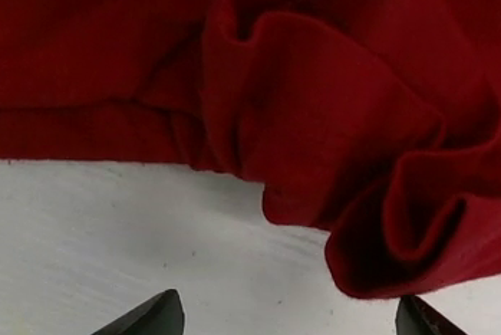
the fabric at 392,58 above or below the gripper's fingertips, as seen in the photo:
above
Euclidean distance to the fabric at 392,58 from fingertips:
0.069 m
